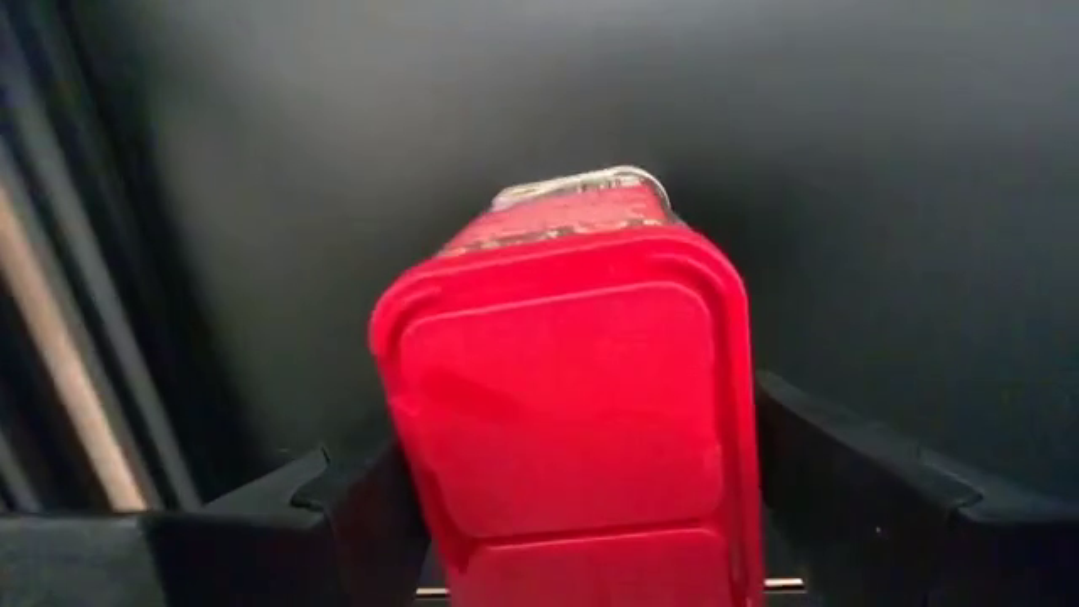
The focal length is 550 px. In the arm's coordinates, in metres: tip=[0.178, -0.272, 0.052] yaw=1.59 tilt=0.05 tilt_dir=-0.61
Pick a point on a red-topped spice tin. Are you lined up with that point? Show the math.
Red-topped spice tin: at (565, 420)
Spot straight below the gripper: (595, 403)
Offset right in the image ≈ -0.007 m
Offset up in the image ≈ 0.015 m, ignoring height (the point only appears below the landing spot because of the viewpoint)
Image right, in the arm's axes = (cos(yaw), sin(yaw)) = (cos(1.59), sin(1.59)) = (-0.019, 1.000)
Image up, in the arm's axes = (-sin(yaw), cos(yaw)) = (-1.000, -0.019)
Move = offset right · image right + offset up · image up = -0.007 · (-0.019, 1.000) + 0.015 · (-1.000, -0.019) = (-0.015, -0.007) m
Goal = tip + move = (0.178, -0.272) + (-0.015, -0.007) = (0.163, -0.279) m
Distance to move = √((-0.015)² + (-0.007)²) = 0.017 m
Lined up (within 0.02 m)? 0.017 < 0.02, so yes
